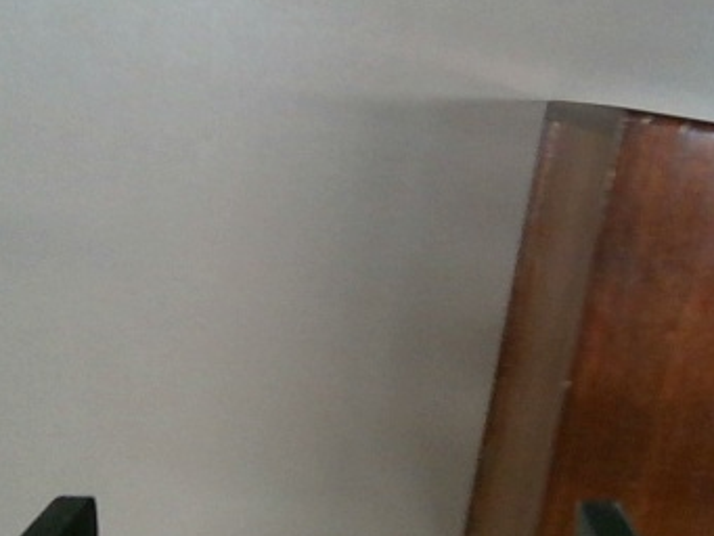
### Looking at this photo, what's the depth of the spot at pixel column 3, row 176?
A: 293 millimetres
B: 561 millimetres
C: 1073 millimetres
B

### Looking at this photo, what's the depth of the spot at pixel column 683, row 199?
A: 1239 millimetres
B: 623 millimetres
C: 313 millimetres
C

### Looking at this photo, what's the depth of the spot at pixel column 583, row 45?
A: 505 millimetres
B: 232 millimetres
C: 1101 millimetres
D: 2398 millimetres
A

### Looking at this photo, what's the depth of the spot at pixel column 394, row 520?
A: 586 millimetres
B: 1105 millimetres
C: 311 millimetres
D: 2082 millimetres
A

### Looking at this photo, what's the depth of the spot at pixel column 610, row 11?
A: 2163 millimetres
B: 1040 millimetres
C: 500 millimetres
C

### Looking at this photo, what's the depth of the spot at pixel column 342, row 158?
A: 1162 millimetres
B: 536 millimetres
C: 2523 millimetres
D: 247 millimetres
B

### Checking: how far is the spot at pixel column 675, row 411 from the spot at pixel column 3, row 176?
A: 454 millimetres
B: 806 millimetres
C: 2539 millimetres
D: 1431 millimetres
A

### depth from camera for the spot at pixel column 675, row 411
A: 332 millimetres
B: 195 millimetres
A

